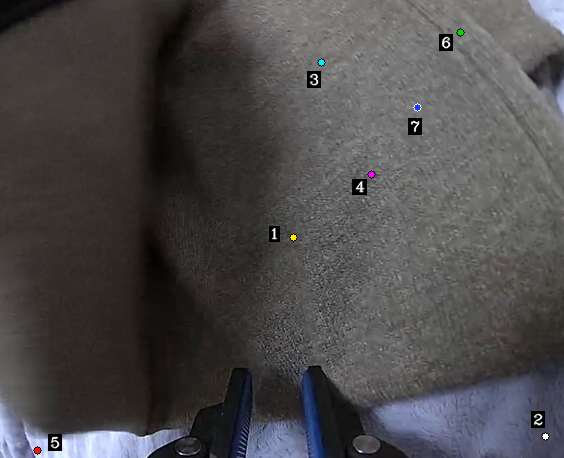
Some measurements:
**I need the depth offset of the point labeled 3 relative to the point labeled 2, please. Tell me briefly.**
By about 6.6 cm.

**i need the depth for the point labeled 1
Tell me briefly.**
Depth: 12.8 cm.

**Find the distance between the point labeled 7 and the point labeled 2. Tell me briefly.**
Roughly 10.5 cm.

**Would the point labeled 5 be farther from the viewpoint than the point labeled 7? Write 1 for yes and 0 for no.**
1

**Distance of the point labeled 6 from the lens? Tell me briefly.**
Estimated at 9.6 cm.

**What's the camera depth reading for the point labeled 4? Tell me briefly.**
Close to 10.8 cm.

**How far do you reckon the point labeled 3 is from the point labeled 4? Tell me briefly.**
Best guess: 5.3 cm.

